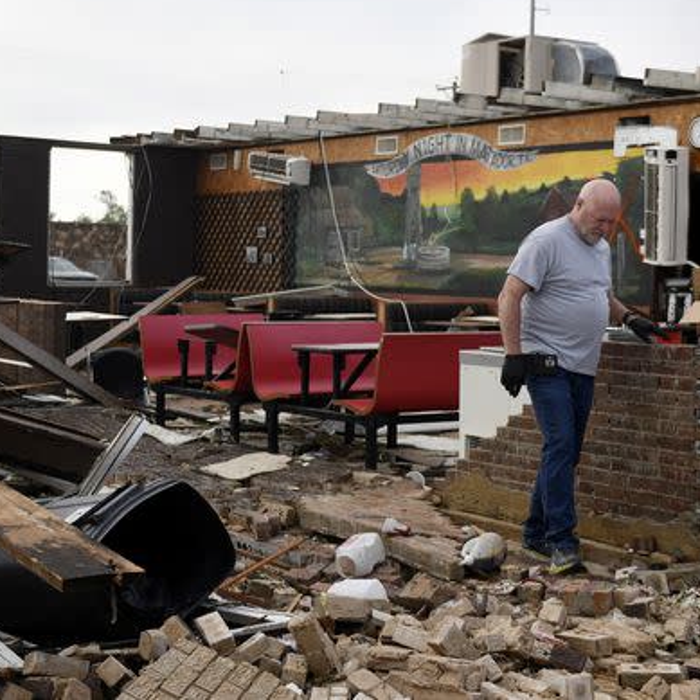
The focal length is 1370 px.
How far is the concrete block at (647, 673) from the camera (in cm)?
477.7
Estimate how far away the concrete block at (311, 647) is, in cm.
467.2
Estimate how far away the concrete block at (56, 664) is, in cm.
436.3
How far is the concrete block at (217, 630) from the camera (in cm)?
472.7
